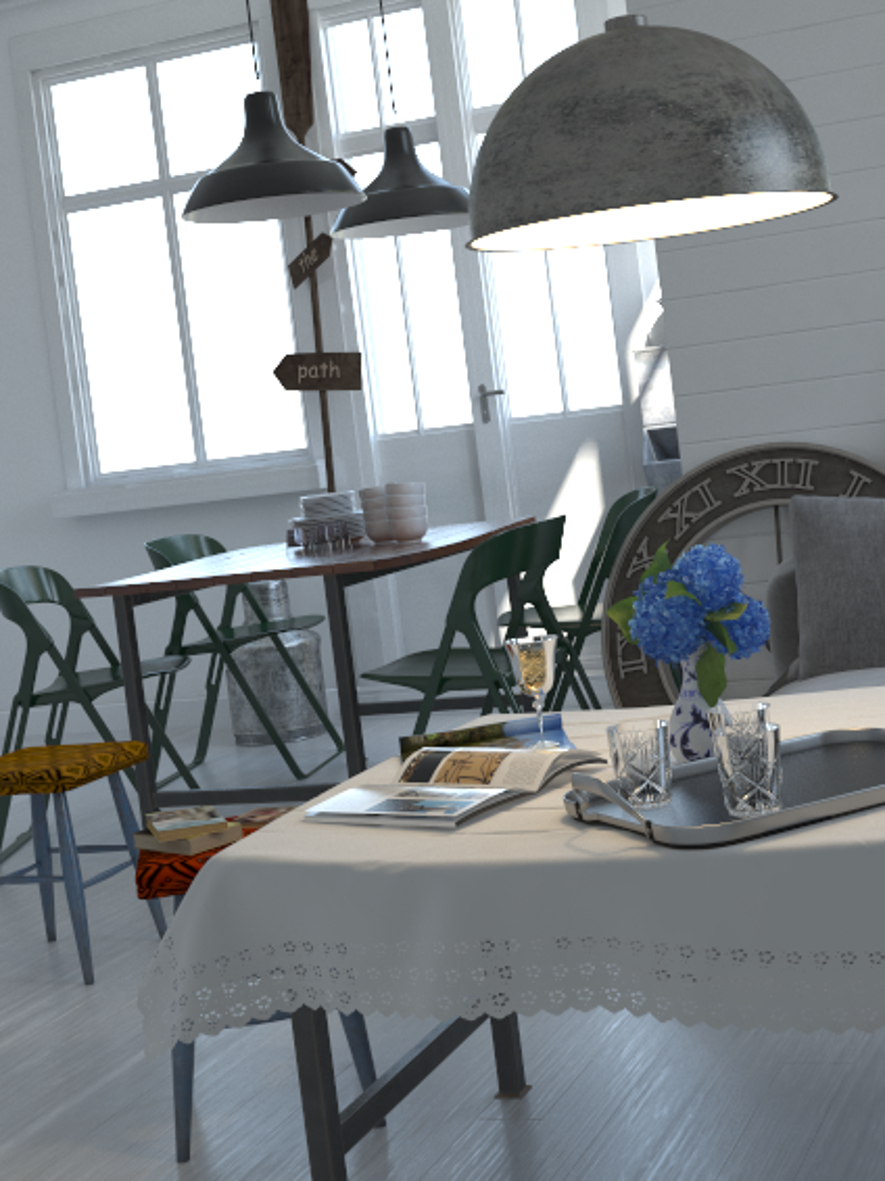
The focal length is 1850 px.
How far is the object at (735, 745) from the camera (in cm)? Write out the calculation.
Endpoints: (757, 702), (757, 781)
True size ≈ 11.8 cm
Size in the image = 781 − 702 = 79 px
Depth = focal length × true size ÷ size in the image = 1850 × 11.8 ÷ 79 = 276.3 cm
